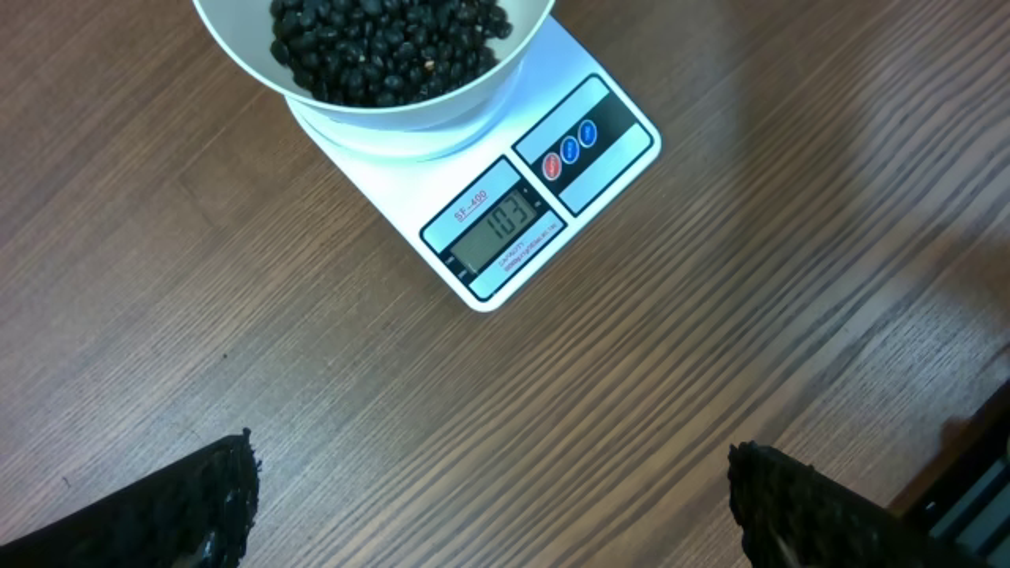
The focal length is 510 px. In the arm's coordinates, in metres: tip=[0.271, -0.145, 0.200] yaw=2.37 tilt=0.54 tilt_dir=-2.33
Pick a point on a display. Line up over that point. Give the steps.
Display: at (510, 215)
Spot straight below the gripper: (508, 372)
Gap right in the picture ≈ 0.000 m
Gap up in the picture ≈ 0.091 m
Picture right, in the arm's axes = (cos(yaw), sin(yaw)) = (cos(2.37), sin(2.37)) = (-0.717, 0.697)
Picture up, in the arm's axes = (-sin(yaw), cos(yaw)) = (-0.697, -0.717)
Move = gap right × picture right + gap up × picture up = 0.000 × (-0.717, 0.697) + 0.091 × (-0.697, -0.717) = (-0.063, -0.065) m
Goal = tip + move = (0.271, -0.145) + (-0.063, -0.065) = (0.208, -0.210) m
Length of the move = √((-0.063)² + (-0.065)²) = 0.091 m
Lined up before the move (within 0.02 m)? 0.091 ≥ 0.02, so no
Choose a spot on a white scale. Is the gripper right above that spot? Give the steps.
White scale: at (490, 186)
Spot straight below the gripper: (508, 372)
Gap right in the picture ≈ -0.011 m
Gap up in the picture ≈ 0.106 m
Picture right, in the arm's axes = (cos(yaw), sin(yaw)) = (cos(2.37), sin(2.37)) = (-0.717, 0.697)
Picture up, in the arm's axes = (-sin(yaw), cos(yaw)) = (-0.697, -0.717)
Move = gap right × picture right + gap up × picture up = -0.011 × (-0.717, 0.697) + 0.106 × (-0.697, -0.717) = (-0.066, -0.084) m
Goal = tip + move = (0.271, -0.145) + (-0.066, -0.084) = (0.205, -0.229) m
Length of the move = √((-0.066)² + (-0.084)²) = 0.107 m
Lined up (within 0.02 m)? 0.107 ≥ 0.02, so no
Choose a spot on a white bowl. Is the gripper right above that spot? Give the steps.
White bowl: at (240, 33)
Spot straight below the gripper: (508, 372)
Gap right in the picture ≈ -0.124 m
Gap up in the picture ≈ 0.159 m
Picture right, in the arm's axes = (cos(yaw), sin(yaw)) = (cos(2.37), sin(2.37)) = (-0.717, 0.697)
Picture up, in the arm's axes = (-sin(yaw), cos(yaw)) = (-0.697, -0.717)
Move = gap right × picture right + gap up × picture up = -0.124 × (-0.717, 0.697) + 0.159 × (-0.697, -0.717) = (-0.022, -0.200) m
Goal = tip + move = (0.271, -0.145) + (-0.022, -0.200) = (0.249, -0.345) m
Length of the move = √((-0.022)² + (-0.200)²) = 0.201 m
Lined up (within 0.02 m)? 0.201 ≥ 0.02, so no
